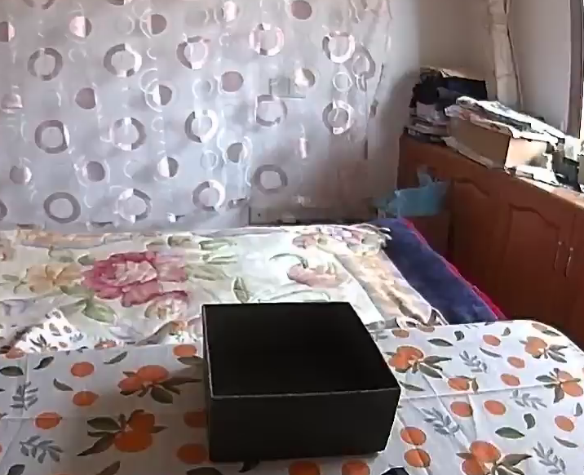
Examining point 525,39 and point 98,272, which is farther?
point 525,39

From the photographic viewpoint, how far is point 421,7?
226.8 centimetres

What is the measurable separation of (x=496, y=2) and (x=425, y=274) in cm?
147.1

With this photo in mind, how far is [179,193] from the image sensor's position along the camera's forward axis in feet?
7.24

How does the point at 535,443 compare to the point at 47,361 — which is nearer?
the point at 535,443

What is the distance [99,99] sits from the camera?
196.4cm

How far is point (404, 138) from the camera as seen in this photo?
7.910 feet

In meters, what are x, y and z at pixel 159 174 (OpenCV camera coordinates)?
(-0.569, -0.287, 2.150)

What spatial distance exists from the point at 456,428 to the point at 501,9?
7.261ft

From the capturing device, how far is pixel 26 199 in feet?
6.50

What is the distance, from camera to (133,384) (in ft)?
1.26

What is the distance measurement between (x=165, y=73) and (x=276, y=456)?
6.467 ft

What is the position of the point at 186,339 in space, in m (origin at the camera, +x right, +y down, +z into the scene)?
(-0.197, 0.190, 0.914)

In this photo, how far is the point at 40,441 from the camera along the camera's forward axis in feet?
1.00

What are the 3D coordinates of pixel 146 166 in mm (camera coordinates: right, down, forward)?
(-619, -320, 2120)

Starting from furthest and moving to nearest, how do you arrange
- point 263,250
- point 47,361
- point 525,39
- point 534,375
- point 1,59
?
point 525,39
point 1,59
point 263,250
point 534,375
point 47,361

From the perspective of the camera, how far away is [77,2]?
5.923 feet

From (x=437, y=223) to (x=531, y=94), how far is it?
0.79 m

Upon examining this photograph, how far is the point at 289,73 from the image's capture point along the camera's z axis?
7.142 ft

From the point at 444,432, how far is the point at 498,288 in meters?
1.60

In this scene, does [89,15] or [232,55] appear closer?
[89,15]

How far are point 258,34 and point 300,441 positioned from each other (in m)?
2.05

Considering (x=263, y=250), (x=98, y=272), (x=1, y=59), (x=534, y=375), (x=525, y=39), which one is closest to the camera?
(x=534, y=375)
